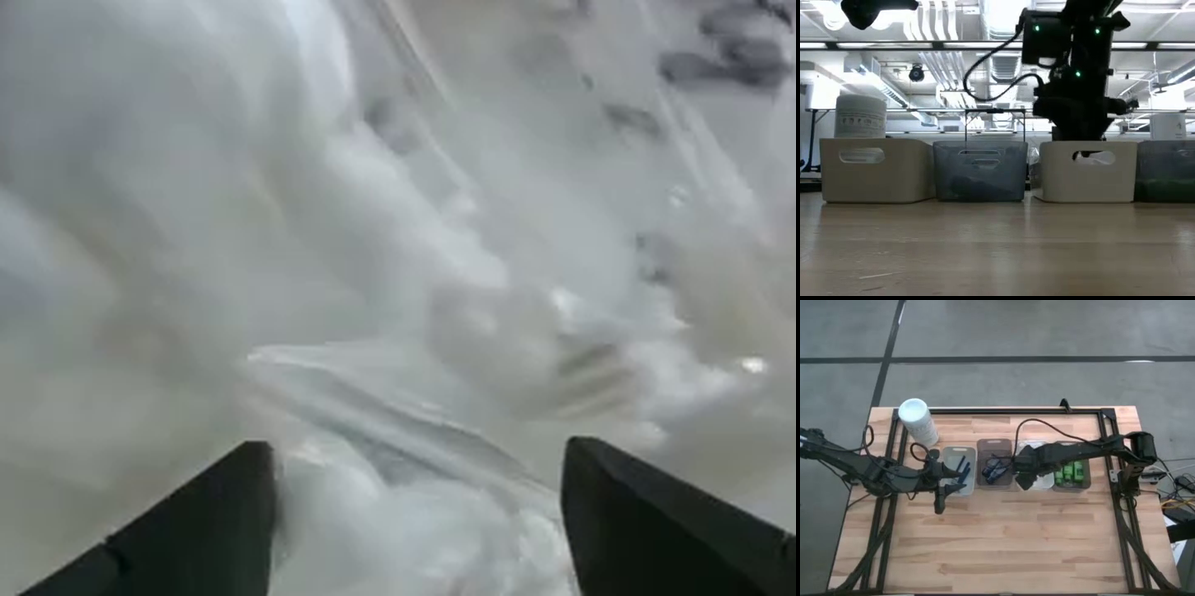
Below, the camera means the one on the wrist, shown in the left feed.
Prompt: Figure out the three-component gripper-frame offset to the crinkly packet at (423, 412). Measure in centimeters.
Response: 0.0 centimeters to the left; 0.0 centimeters up; 2.2 centimeters forward

